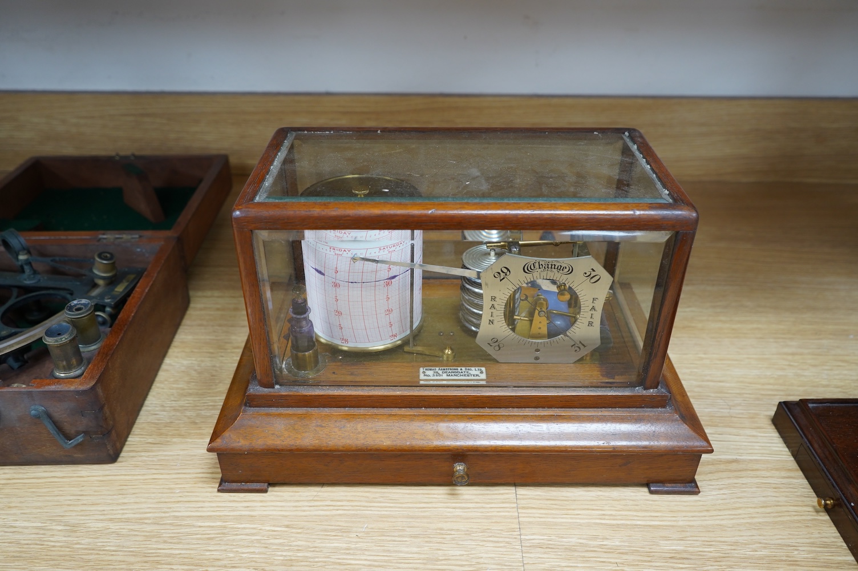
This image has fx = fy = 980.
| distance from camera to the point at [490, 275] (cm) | 69.9 |
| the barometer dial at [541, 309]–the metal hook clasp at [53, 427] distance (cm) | 36.6 |
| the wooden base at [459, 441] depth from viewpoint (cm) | 70.4 |
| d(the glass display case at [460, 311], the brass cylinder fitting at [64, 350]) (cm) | 29.6 |
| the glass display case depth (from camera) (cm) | 76.9 |
